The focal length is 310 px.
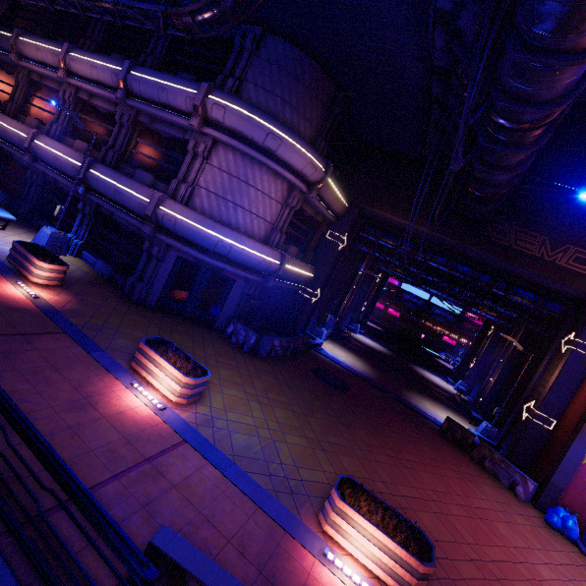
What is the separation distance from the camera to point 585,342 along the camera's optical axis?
14.2m

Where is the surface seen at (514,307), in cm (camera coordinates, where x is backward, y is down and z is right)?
(-1799, 81, 1285)

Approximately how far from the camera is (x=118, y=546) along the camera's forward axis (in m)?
3.55

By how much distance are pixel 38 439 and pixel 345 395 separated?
41.0ft

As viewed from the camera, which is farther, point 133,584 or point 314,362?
point 314,362

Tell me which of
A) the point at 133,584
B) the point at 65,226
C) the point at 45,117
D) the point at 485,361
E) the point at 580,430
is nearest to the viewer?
the point at 133,584

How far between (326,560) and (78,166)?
1756cm

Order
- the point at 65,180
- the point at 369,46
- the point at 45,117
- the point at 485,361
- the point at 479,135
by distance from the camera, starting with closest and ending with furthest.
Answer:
the point at 479,135, the point at 369,46, the point at 65,180, the point at 45,117, the point at 485,361

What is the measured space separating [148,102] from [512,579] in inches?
811

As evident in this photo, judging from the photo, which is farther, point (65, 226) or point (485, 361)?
point (485, 361)

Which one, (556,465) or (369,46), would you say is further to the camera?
(556,465)

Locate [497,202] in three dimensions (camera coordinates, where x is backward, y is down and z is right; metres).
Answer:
(-13.35, -3.94, 8.83)

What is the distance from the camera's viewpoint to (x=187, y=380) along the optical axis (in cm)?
828

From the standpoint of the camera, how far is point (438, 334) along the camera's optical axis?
2437 inches

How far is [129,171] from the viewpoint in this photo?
14942mm

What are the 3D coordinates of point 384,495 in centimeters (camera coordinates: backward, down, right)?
(-890, 566, 258)

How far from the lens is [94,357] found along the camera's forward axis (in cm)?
870

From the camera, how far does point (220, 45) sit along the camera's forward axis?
13681mm

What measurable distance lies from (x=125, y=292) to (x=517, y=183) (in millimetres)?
18540

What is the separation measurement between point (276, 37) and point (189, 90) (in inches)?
162

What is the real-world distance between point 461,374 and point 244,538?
41.9 m

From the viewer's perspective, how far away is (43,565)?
405 cm

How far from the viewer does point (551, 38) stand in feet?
18.3
